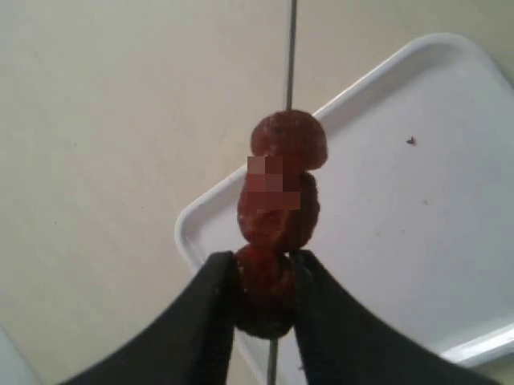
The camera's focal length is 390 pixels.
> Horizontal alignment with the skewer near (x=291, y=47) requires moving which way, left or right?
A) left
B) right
B) right
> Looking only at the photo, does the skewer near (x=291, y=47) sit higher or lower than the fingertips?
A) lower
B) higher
B) higher
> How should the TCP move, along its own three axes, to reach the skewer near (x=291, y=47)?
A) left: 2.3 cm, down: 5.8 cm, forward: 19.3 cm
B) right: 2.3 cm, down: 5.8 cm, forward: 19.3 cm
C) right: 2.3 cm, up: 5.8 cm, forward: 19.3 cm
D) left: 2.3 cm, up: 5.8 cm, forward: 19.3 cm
C) right: 2.3 cm, up: 5.8 cm, forward: 19.3 cm
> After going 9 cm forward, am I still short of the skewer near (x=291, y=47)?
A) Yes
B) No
A) Yes
